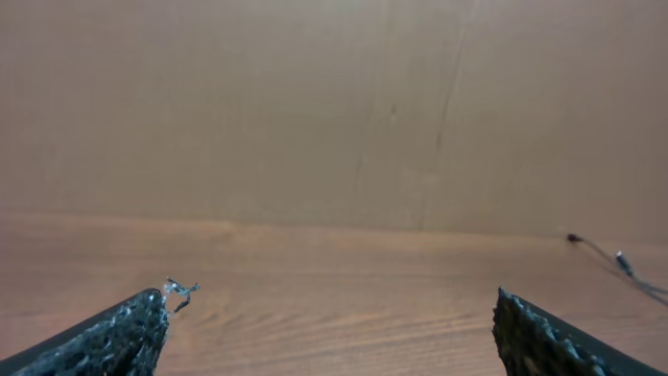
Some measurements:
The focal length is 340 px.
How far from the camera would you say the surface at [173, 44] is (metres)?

I'd estimate 0.533 m.

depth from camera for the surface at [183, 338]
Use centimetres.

35.5 cm, roughly.

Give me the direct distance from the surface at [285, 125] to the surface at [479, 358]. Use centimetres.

Straight line: 44.8 cm.

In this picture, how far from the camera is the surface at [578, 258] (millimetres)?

It's 658 mm away.

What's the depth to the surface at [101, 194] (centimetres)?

The depth is 58.9 cm.

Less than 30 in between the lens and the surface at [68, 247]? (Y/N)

Y

